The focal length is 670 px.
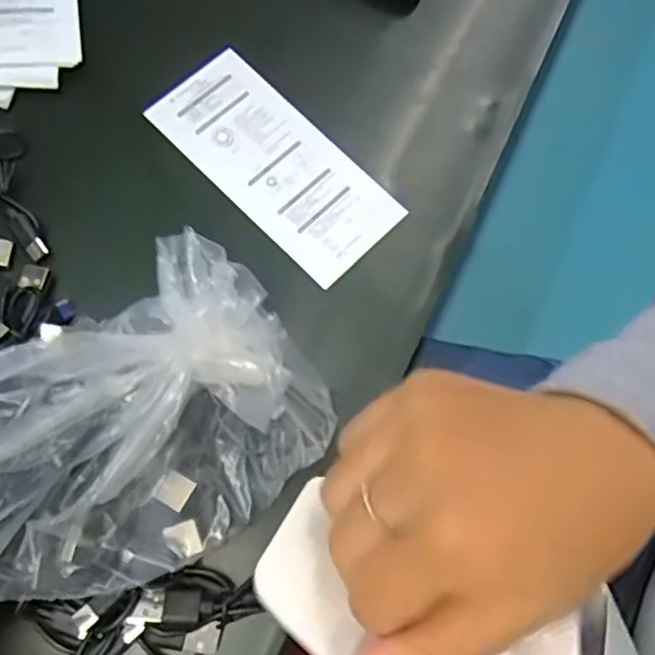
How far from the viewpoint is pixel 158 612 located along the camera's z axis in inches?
9.43

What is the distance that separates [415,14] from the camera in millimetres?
348

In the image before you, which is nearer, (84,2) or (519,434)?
(519,434)

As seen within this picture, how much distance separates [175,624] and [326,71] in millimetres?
257

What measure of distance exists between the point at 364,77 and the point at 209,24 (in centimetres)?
8.0

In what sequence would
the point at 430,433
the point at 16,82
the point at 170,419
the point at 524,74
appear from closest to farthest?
the point at 430,433 < the point at 170,419 < the point at 16,82 < the point at 524,74

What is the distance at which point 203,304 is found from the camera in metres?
0.223

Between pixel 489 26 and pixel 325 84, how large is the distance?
92 mm

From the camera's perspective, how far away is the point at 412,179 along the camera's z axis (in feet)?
1.045

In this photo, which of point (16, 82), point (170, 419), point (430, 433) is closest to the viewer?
point (430, 433)

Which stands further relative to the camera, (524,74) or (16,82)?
(524,74)

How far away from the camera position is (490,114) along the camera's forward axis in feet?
1.079

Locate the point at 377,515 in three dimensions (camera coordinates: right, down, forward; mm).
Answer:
(15, 54, 194)

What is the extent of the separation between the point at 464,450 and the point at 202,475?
0.396 ft

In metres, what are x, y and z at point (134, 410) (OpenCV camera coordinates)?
(-0.062, 0.027, 0.216)

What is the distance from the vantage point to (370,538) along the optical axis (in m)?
0.199

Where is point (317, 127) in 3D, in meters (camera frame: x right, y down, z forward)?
(-0.005, -0.095, 0.320)

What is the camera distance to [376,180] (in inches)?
12.43

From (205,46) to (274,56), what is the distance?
0.110 ft

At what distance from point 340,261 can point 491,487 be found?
144mm

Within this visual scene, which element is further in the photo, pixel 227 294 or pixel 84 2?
pixel 84 2

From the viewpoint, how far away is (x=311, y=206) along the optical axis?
0.308 m

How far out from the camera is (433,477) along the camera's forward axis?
0.598 feet
